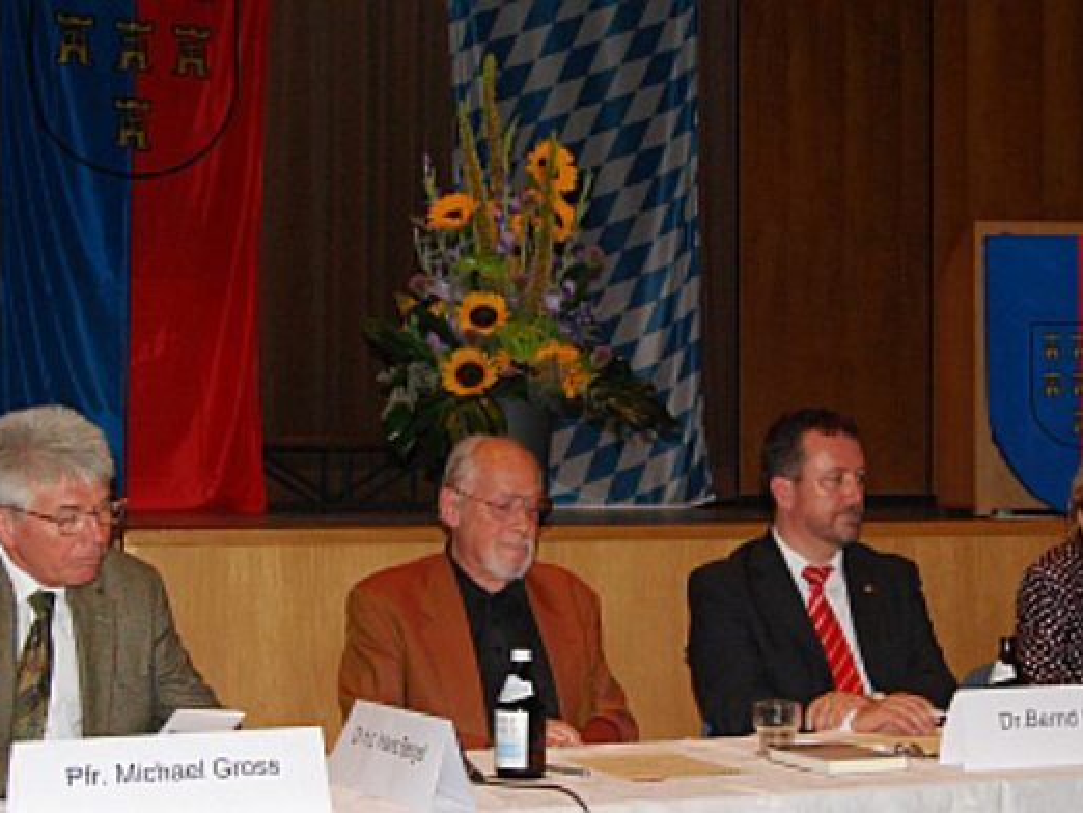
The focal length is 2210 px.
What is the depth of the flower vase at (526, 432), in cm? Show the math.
Edges: (545, 405), (545, 471)
True span ≈ 16.7 cm
Span in the image = 471 - 405 = 66 px
Depth = focal length · true span / span in the image = 2210 · 16.7 / 66 = 559.2 cm
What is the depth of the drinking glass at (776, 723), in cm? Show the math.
Edges: (767, 699), (767, 755)
True span ≈ 8.9 cm
Span in the image = 755 - 699 = 56 px
Depth = focal length · true span / span in the image = 2210 · 8.9 / 56 = 351.2 cm
